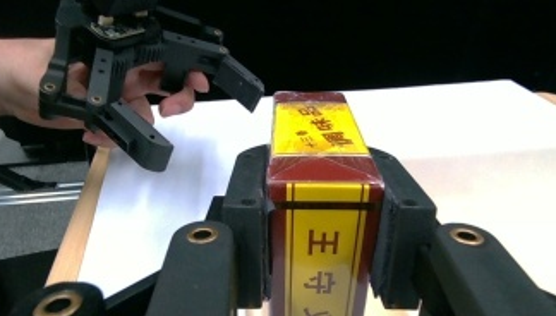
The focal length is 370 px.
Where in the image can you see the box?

column 321, row 131

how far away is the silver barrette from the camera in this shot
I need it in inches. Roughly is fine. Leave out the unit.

not found

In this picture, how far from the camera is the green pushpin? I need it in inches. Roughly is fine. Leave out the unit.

not found

